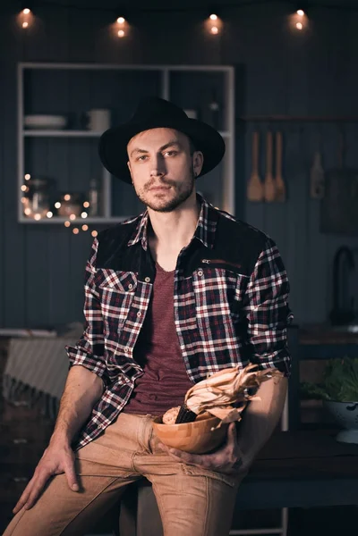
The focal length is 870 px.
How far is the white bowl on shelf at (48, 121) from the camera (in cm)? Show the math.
Edges: (23, 121), (67, 122)
Real size ≈ 24.7 cm
Size in pixels = √((67 - 23)² + (122 - 121)²) = 44 px
Distance = focal length · real size / size in pixels = 870 · 24.7 / 44 = 488.4 cm
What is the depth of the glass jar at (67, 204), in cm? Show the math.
Edges: (54, 206), (83, 206)
Real size ≈ 16.4 cm
Size in pixels = 83 - 54 = 29 px
Distance = focal length · real size / size in pixels = 870 · 16.4 / 29 = 492.0 cm
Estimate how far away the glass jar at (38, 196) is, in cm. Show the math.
Edges: (36, 178), (36, 221)
Real size ≈ 24.7 cm
Size in pixels = 221 - 178 = 43 px
Distance = focal length · real size / size in pixels = 870 · 24.7 / 43 = 499.7 cm
